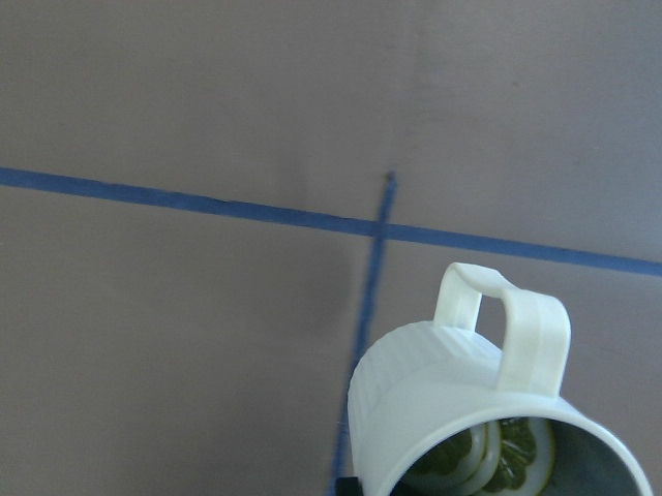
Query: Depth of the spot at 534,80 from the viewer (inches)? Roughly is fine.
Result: 13 in
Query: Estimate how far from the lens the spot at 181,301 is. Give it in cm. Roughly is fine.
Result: 28 cm
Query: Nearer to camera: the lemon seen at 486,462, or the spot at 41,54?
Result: the lemon seen at 486,462
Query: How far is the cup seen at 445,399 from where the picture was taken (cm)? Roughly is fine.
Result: 15 cm
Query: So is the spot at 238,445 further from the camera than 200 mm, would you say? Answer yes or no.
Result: yes
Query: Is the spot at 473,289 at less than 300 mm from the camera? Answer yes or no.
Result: yes
